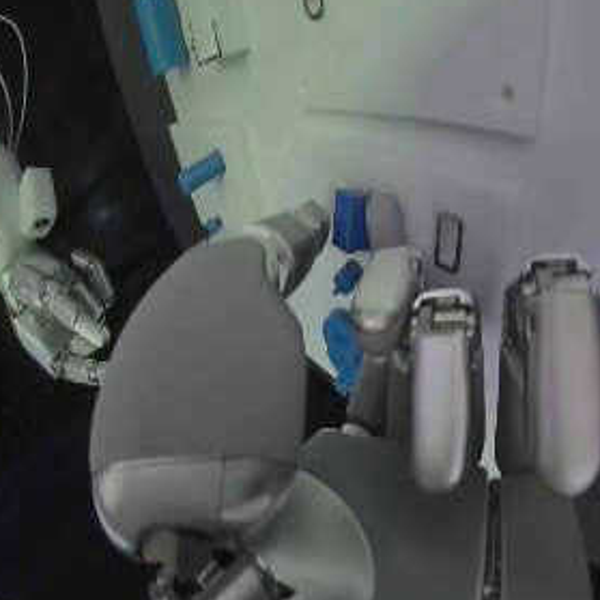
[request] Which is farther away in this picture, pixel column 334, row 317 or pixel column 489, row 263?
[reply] pixel column 334, row 317
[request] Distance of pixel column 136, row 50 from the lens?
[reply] 302 millimetres
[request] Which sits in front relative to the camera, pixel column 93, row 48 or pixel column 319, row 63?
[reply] pixel column 319, row 63
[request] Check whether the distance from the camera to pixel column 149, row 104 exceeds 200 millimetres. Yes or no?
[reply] yes
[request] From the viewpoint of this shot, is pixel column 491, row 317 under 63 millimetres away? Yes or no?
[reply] no
